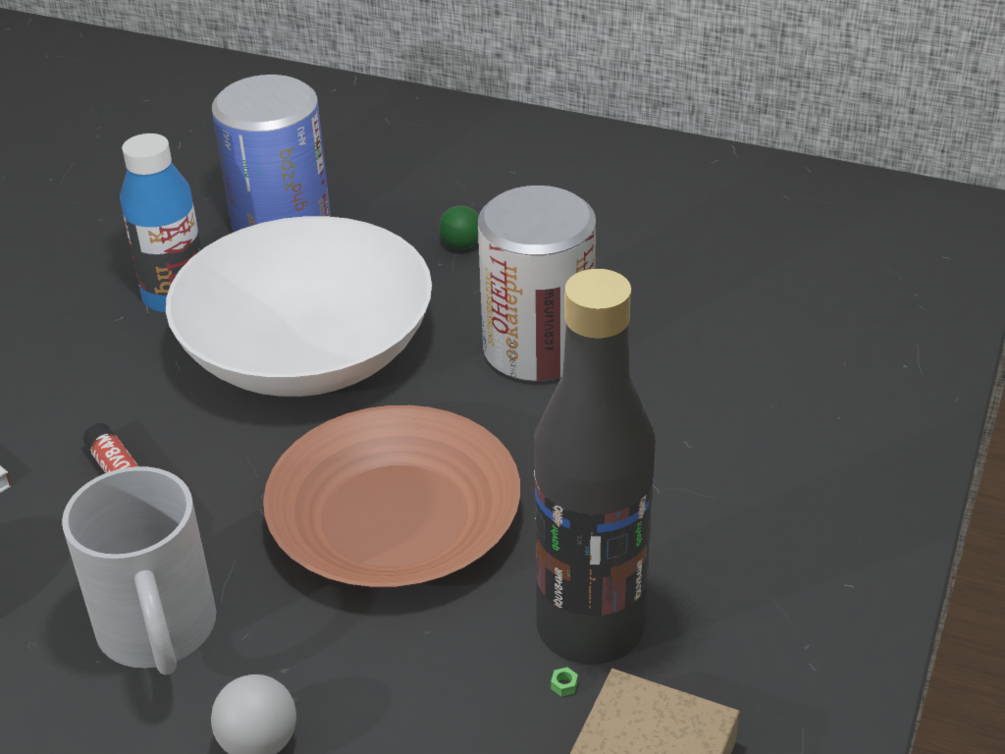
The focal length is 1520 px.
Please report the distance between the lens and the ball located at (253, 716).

Approx. 29.6 inches.

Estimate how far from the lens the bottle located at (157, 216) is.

Approx. 39.9 inches.

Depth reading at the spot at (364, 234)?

Approx. 41.5 inches.

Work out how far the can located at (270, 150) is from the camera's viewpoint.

Approx. 41.6 inches.

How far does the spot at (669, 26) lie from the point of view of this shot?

Approx. 46.4 inches.

